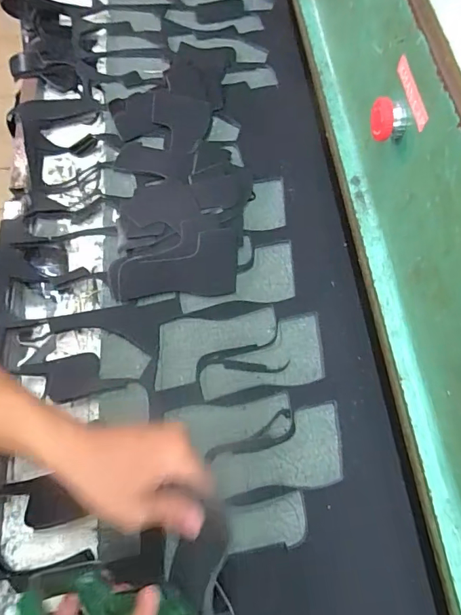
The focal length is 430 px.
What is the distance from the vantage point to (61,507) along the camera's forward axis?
1.596ft

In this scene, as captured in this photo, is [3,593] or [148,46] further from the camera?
[148,46]

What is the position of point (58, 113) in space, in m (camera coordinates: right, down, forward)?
(-0.271, -0.312, 0.701)

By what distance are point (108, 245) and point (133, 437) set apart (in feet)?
0.993

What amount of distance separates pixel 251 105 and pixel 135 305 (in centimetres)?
37.4

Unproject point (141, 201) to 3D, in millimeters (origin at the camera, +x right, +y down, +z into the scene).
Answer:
(-123, -151, 614)

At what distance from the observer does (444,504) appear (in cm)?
38.5

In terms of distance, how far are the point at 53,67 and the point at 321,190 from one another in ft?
1.603

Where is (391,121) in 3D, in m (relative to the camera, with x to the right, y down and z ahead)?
(0.152, -0.176, 0.378)

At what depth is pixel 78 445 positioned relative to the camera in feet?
1.238

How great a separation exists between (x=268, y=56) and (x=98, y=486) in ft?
2.254

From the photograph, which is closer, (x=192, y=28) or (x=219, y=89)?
(x=219, y=89)

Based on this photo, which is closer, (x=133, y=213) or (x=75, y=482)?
(x=75, y=482)

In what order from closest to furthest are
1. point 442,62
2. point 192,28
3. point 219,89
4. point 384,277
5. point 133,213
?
point 442,62 → point 384,277 → point 133,213 → point 219,89 → point 192,28

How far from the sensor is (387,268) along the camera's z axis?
18.35 inches

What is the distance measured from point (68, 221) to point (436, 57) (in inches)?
20.43

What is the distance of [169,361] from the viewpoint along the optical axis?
1.793 feet

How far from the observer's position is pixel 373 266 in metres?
0.469

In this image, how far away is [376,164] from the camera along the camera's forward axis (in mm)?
478

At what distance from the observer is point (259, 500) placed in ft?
1.566

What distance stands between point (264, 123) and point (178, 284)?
303 millimetres

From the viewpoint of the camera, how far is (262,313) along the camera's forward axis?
0.556 metres

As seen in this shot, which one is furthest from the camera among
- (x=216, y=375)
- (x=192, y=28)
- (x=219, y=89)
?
(x=192, y=28)
